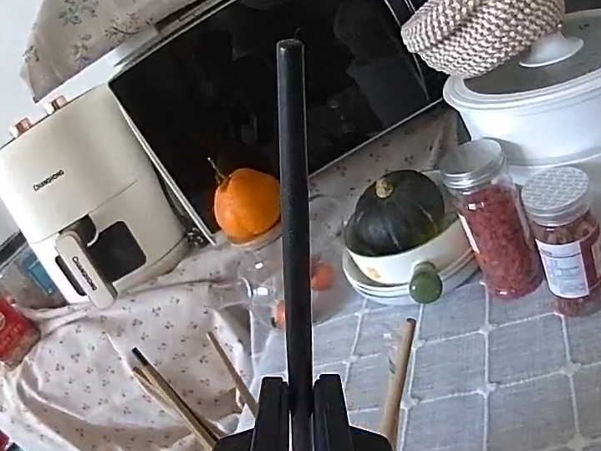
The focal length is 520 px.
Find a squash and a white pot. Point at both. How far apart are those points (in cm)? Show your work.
Squash: at (399, 212), depth ≈ 51.2 cm
White pot: at (590, 99), depth ≈ 34.3 cm
Difference in the image plane ≈ 14.8 cm
Depth difference = 51.2 - 34.3 = 16.9 cm
Distance = sqrt(difference in the image plane^2 + depth difference^2) = sqrt(14.8^2 + 16.9^2) = 22.5 cm
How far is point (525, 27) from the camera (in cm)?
37.9
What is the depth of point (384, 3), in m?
0.570
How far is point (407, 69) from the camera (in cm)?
61.7
